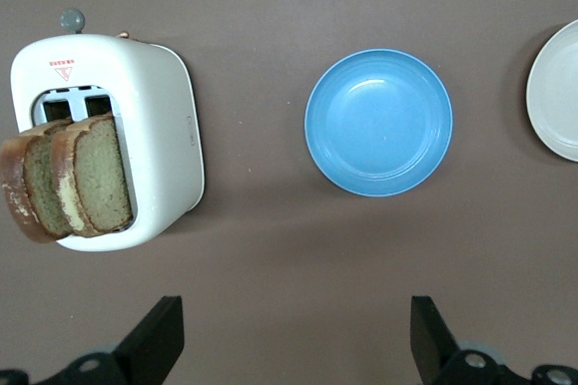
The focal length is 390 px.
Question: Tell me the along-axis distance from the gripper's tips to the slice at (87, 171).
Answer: 17.6 centimetres.

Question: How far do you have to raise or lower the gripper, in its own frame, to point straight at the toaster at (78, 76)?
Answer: Up: 12.3 centimetres.

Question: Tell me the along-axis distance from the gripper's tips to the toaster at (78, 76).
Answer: 21.8 centimetres.

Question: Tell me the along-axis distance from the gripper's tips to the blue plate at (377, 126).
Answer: 37.9 centimetres.

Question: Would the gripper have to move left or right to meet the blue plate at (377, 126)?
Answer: Right.

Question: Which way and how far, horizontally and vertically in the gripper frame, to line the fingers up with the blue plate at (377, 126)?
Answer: Right: 8.6 centimetres / up: 7.3 centimetres.

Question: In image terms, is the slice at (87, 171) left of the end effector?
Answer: Yes.

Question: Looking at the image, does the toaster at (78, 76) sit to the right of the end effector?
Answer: No.

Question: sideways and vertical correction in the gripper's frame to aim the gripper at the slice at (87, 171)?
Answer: Left: 19.6 centimetres / up: 3.5 centimetres.

